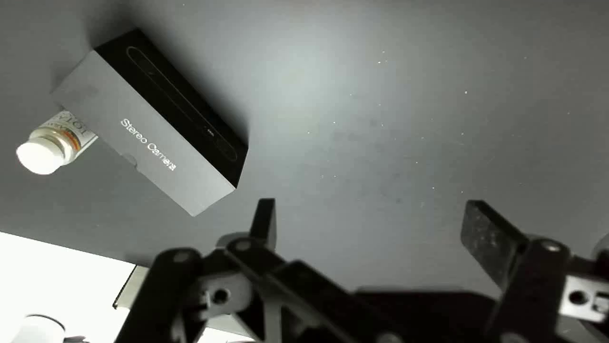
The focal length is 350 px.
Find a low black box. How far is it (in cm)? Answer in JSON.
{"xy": [152, 128], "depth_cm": 37.3}
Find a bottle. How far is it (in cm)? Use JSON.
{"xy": [62, 133], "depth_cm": 40.3}
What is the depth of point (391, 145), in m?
0.492
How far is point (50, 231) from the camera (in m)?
0.597
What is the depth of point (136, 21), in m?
0.405
